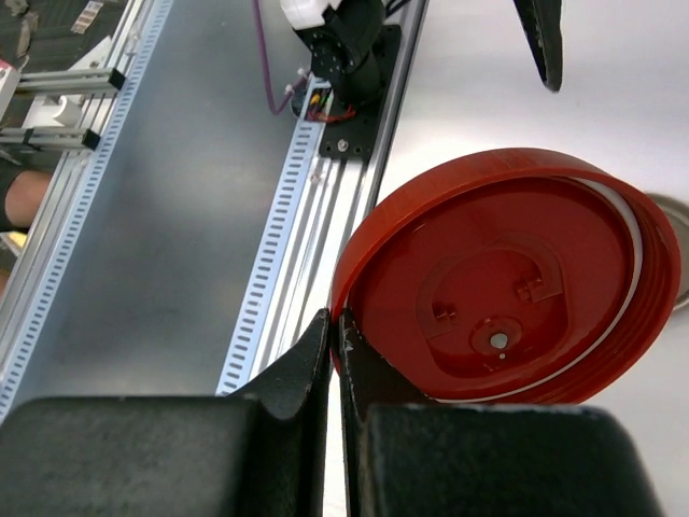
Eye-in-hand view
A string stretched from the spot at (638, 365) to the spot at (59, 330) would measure 28.5 inches.
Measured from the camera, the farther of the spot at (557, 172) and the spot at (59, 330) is the spot at (59, 330).
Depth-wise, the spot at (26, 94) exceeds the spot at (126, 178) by 6.5 inches.
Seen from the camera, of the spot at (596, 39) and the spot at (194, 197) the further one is the spot at (194, 197).
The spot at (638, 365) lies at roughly 14.1 inches from the camera.
